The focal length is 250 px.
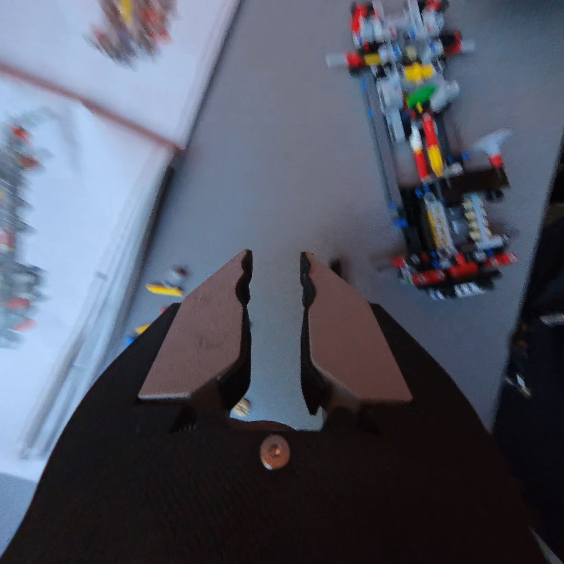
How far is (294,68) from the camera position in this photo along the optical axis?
0.213 metres

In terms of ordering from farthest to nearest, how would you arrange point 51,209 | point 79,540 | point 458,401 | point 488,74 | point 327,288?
point 488,74 → point 51,209 → point 327,288 → point 458,401 → point 79,540

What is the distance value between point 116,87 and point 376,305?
9.76 inches

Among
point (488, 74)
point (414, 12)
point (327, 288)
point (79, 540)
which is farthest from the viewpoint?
point (488, 74)

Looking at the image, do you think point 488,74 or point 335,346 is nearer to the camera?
point 335,346

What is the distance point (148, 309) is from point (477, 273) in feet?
0.849

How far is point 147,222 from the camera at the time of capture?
0.595 feet

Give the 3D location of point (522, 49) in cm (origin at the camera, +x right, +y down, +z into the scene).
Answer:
(23.0, -22.3, 24.2)

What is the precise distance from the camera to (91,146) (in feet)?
0.579

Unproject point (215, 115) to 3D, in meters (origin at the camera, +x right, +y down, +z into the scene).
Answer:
(-0.055, -0.138, 0.204)

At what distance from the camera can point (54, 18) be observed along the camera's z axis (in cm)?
18.3

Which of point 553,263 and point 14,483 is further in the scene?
point 553,263

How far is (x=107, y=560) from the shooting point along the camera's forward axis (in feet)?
0.125

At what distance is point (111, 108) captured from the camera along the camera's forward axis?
0.189 meters

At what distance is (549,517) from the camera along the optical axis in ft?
0.755

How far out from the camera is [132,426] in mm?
58

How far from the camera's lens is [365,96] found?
218 millimetres

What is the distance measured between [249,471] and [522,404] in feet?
1.010

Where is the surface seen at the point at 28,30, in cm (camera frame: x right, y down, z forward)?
(-19.0, -18.8, 18.0)

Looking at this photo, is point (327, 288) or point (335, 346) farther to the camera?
point (327, 288)

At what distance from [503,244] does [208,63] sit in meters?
0.280

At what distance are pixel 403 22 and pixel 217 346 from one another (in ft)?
0.970

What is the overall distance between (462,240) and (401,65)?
150mm
